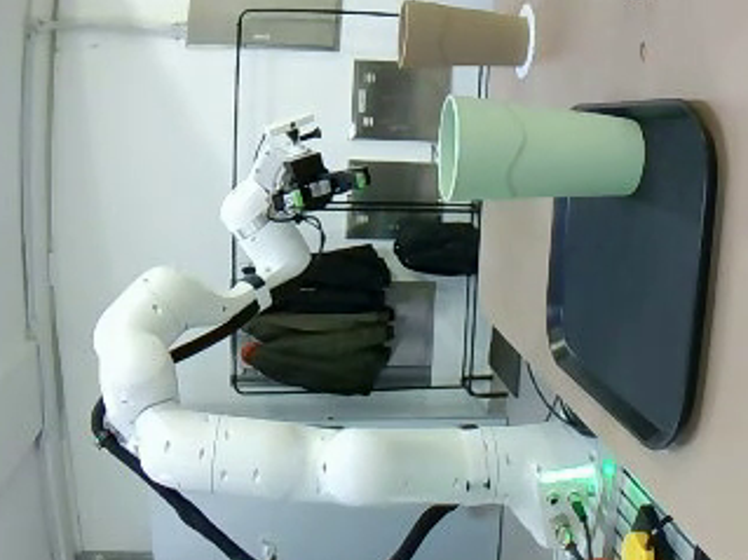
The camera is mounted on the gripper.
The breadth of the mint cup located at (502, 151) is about 69 mm.
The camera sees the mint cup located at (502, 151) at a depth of 634 mm.
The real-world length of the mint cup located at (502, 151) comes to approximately 171 mm.
